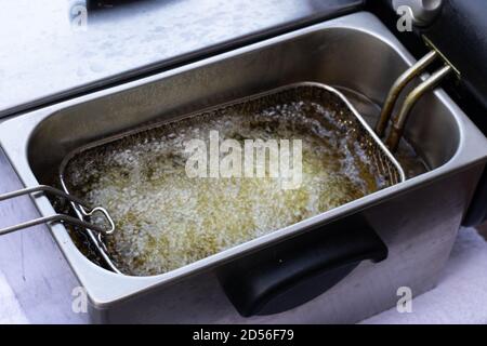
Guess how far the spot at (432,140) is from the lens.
About 891mm.
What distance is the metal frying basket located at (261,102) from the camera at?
About 916mm.
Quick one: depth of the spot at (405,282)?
About 900mm.
